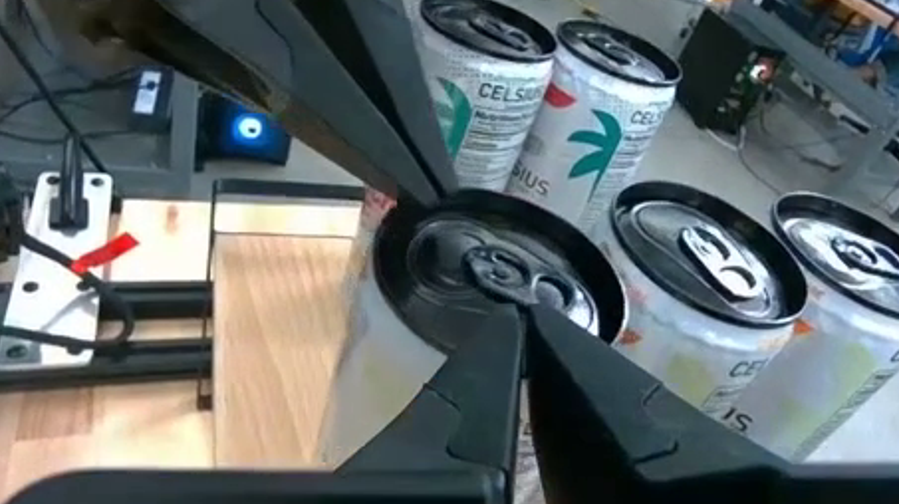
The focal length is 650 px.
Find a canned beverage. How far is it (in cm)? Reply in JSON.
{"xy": [616, 76], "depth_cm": 24.3}
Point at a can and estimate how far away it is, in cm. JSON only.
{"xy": [880, 294], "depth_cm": 17.2}
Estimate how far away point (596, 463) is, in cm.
6.7
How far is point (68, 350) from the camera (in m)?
0.386
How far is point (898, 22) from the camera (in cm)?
253.1
